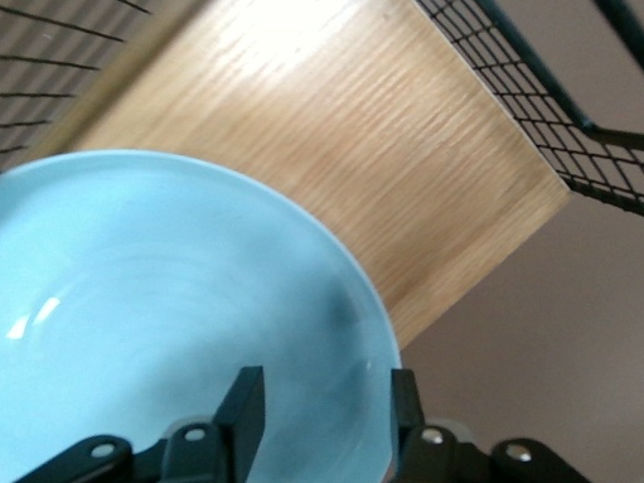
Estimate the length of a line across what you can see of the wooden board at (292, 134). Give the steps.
Physical span ≈ 15.0 cm
Edges: (161, 14), (465, 292)
Apparent span = sqrt((465 - 161)^2 + (292 - 14)^2) = 412 px
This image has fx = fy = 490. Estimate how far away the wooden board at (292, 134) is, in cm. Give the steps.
Depth = focal length * physical span / apparent span = 490 * 15.0 / 412 = 17.8 cm
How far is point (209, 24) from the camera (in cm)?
16.5
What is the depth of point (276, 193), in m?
0.172
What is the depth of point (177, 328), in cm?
18.4
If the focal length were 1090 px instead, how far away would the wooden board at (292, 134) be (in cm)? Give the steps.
Depth = focal length * physical span / apparent span = 1090 * 15.0 / 412 = 39.7 cm
